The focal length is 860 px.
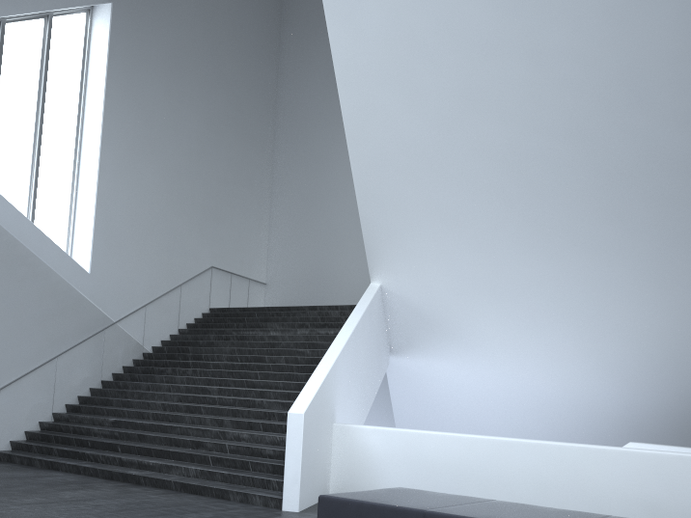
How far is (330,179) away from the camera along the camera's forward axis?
2472cm

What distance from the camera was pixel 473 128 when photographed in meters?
12.6

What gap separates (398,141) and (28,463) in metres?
8.22

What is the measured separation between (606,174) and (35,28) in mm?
11470

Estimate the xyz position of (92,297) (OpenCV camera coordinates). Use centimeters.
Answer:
(-527, 80, 1752)

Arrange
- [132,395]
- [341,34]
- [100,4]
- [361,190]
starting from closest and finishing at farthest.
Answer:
[341,34]
[361,190]
[132,395]
[100,4]

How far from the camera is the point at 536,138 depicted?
1201cm

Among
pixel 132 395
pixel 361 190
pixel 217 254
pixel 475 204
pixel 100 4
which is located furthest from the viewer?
pixel 217 254

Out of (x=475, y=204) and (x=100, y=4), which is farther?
(x=100, y=4)

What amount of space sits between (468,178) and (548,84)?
241 cm

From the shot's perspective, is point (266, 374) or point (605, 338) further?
point (266, 374)

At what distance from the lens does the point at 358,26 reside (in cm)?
1248

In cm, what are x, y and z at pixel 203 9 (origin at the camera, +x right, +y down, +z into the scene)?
(-366, -641, 2213)

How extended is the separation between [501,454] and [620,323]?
368 cm

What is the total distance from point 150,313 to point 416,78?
9747mm

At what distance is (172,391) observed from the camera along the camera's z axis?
16.5 metres

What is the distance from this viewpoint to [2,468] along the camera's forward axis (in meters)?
13.5

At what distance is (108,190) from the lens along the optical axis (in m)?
18.1

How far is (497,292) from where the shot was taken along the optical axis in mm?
14865

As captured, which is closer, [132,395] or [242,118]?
[132,395]

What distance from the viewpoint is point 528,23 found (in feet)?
35.5

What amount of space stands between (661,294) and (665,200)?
1.81 meters

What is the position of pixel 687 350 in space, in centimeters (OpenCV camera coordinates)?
(513, 139, 1315)
